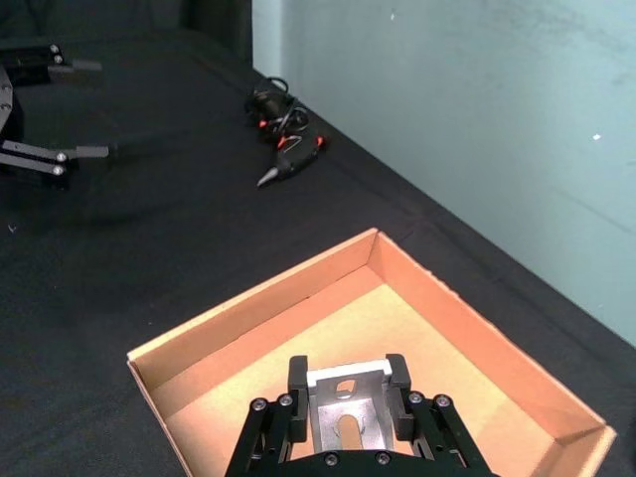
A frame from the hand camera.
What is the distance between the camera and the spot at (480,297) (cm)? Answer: I'd say 33.7 centimeters.
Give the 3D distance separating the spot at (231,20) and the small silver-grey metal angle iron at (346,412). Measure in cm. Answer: My estimate is 91.2 centimeters.
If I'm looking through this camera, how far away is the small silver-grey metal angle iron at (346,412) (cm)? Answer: 15.6 centimeters, roughly.
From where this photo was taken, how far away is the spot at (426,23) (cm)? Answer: Looks like 65.8 centimeters.
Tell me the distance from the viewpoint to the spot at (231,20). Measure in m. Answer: The depth is 0.854 meters.
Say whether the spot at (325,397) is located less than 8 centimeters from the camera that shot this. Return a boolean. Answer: false
